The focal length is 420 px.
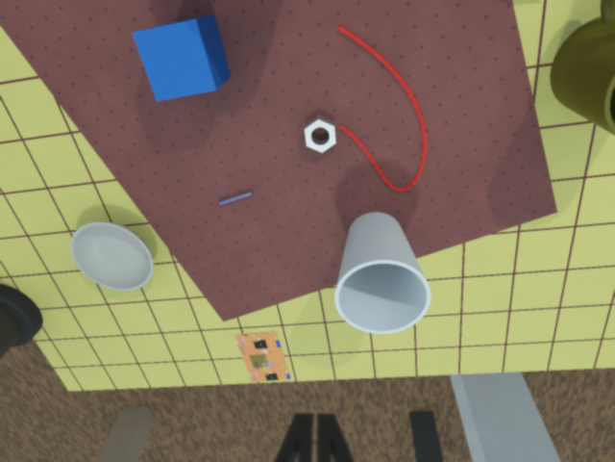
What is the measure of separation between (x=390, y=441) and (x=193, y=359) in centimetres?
189.8

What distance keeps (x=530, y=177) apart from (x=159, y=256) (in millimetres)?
386

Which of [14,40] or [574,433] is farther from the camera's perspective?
[574,433]

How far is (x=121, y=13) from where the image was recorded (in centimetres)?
33.8

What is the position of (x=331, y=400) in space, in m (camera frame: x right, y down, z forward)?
(0.112, 0.808, 1.991)

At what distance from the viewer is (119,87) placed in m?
0.37

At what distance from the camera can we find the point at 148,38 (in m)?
0.30

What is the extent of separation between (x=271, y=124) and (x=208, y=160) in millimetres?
72

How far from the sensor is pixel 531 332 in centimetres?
47.9

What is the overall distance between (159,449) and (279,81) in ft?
8.24

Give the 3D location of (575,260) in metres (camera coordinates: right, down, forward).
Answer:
(0.273, 0.030, 0.426)

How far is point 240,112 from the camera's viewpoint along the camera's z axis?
0.37 metres

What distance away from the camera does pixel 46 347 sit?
0.56 metres

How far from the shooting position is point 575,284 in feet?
1.45

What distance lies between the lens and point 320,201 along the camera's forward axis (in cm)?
41.2

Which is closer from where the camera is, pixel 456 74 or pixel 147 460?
pixel 456 74

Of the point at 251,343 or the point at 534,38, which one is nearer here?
the point at 534,38
